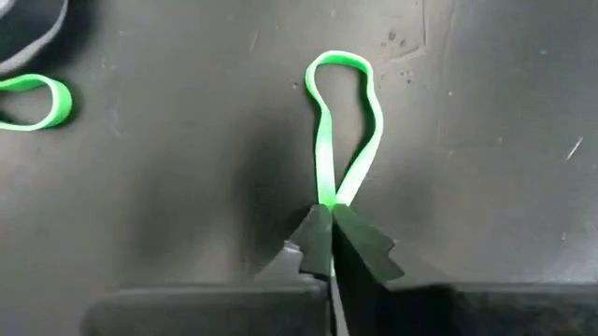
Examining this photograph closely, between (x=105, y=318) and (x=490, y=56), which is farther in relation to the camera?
(x=490, y=56)

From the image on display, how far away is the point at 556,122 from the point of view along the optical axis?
11.1cm

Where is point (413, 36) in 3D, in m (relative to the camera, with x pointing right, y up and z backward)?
(0.040, 0.045, -0.103)

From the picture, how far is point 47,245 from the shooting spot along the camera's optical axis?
0.100m

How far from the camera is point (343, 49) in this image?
0.102 metres

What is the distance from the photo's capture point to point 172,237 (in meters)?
0.103

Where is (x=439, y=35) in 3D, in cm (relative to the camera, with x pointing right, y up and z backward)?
(4.9, 4.6, -10.4)

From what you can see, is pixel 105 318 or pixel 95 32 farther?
pixel 95 32

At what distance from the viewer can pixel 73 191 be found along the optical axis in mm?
99

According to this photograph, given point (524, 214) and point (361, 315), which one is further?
point (524, 214)

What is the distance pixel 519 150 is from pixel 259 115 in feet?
0.315

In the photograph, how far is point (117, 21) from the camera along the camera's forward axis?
0.094 meters

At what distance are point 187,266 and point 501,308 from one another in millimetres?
95

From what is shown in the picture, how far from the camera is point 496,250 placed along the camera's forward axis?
0.380 ft

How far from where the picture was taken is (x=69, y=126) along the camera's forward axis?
0.096m

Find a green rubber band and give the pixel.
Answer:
(345, 132)

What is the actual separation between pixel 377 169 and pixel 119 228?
0.296ft

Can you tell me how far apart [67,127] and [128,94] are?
0.072ft
